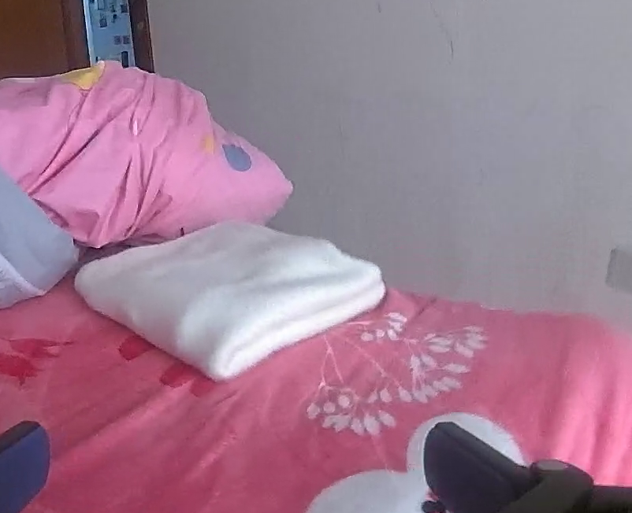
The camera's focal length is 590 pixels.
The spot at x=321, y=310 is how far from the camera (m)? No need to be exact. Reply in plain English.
About 0.56 metres from the camera.
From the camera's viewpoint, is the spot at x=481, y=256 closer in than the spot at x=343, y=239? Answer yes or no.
Yes.
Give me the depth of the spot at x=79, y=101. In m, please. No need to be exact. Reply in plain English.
I'd estimate 0.73 metres.
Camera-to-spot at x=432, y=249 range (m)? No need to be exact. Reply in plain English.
Its depth is about 1.51 metres.
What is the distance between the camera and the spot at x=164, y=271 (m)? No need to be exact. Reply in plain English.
Somewhere near 0.61 metres.
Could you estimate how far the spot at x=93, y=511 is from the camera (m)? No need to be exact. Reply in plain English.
The camera is 0.36 metres from the spot at x=93, y=511.
